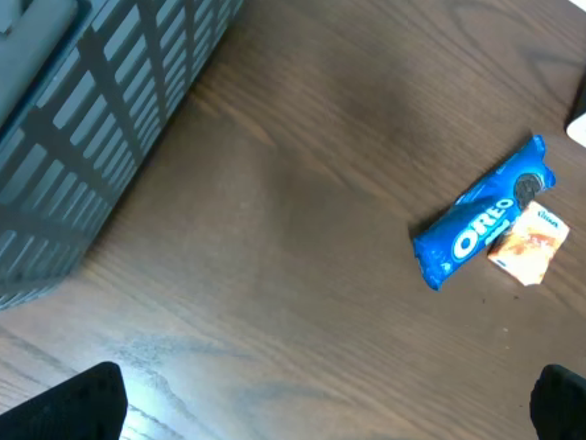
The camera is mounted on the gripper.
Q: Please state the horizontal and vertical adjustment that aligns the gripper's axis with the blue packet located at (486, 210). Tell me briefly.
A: It's 154 mm to the right and 87 mm down.
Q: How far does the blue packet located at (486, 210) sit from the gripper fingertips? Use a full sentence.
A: From the fingertips, the distance to the blue packet located at (486, 210) comes to 356 mm.
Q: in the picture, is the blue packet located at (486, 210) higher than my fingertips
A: Yes.
